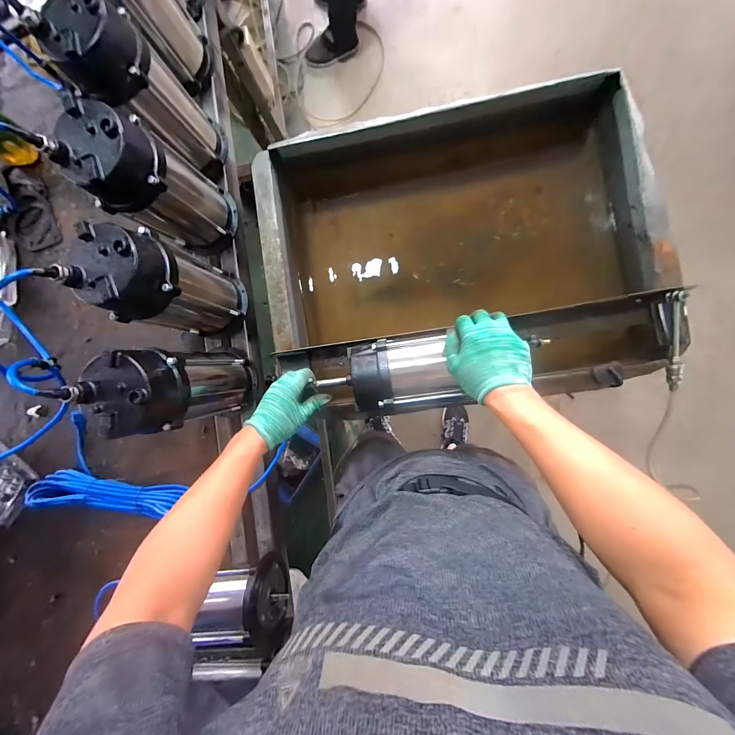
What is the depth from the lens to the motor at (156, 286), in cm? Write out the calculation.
Opposite edges: (72, 243), (234, 331)
True size across the line of sight ≈ 31.1 cm
Size in the image = sqrt((234 - 72)^2 + (331 - 243)^2) = 184 px
Focal length ≈ 310 px
Distance = focal length * true size / size in the image = 310 * 31.1 / 184 = 52.4 cm
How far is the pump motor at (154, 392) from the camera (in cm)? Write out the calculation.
Opposite edges: (72, 400), (257, 375)
True size across the line of sight ≈ 32.0 cm
Size in the image = sqrt((257 - 72)^2 + (400 - 375)^2) = 187 px
Distance = focal length * true size / size in the image = 310 * 32.0 / 187 = 53.0 cm
